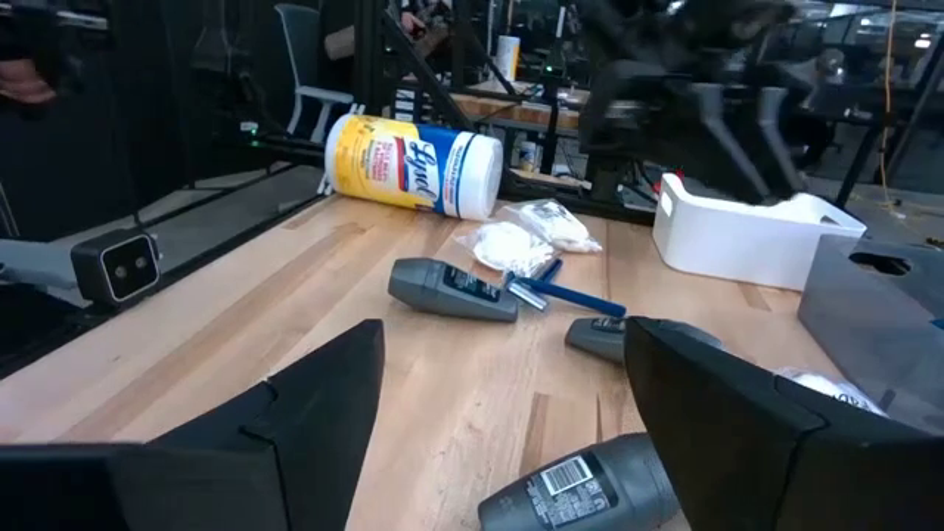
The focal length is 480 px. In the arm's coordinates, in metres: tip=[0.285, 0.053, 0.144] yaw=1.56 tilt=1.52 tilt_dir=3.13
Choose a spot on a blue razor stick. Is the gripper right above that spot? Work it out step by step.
Blue razor stick: at (581, 300)
Going straight down, the gripper lands: below the picture
Gap right in the picture ≈ 0.105 m
Gap up in the picture ≈ 0.300 m
Picture right, in the arm's axes = (cos(yaw), sin(yaw)) = (cos(1.56), sin(1.56)) = (0.011, 1.000)
Picture up, in the arm's axes = (-sin(yaw), cos(yaw)) = (-1.000, 0.011)
Move = gap right × picture right + gap up × picture up = 0.105 × (0.011, 1.000) + 0.300 × (-1.000, 0.011) = (-0.299, 0.108) m
Target = tip + move = (0.285, 0.053) + (-0.299, 0.108) = (-0.014, 0.161) m
Distance to move = √((-0.299)² + 0.108²) = 0.318 m
Lined up (within 0.02 m)? 0.318 ≥ 0.02, so no
